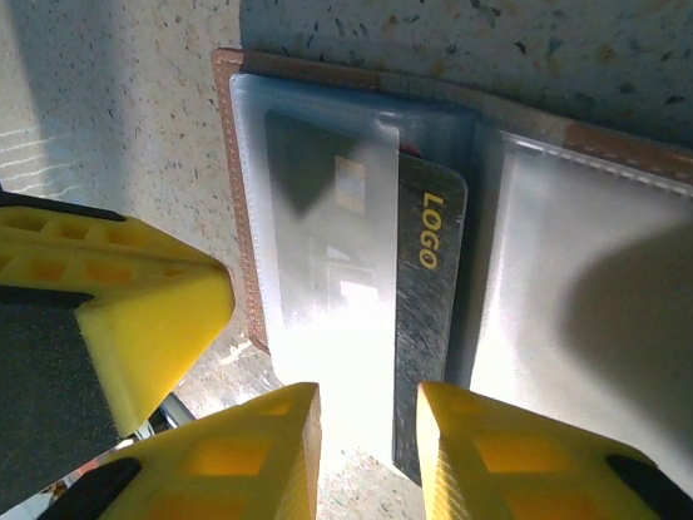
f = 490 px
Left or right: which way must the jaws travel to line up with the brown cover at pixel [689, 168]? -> Right.
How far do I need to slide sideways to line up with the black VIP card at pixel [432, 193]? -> 11 mm right.
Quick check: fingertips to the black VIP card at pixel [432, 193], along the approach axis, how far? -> Approximately 13 mm.
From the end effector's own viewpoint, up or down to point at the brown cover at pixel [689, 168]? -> Up.
